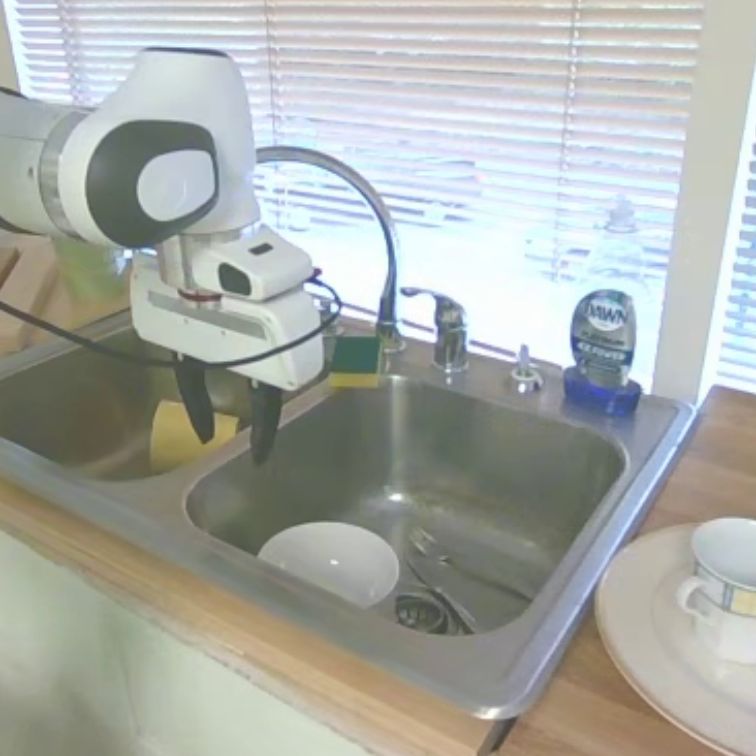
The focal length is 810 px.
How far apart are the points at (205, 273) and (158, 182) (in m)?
0.11
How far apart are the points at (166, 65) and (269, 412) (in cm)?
28.6
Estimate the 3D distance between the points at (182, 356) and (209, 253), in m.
0.14
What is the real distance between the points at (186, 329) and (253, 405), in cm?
8.8
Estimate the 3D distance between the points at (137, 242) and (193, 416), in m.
0.25
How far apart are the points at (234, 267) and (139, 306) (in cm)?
16.0
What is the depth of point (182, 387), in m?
0.75
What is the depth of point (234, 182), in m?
0.61
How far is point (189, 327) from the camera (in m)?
0.70
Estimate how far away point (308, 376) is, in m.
0.65
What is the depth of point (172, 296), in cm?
69.9
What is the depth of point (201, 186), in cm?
56.1
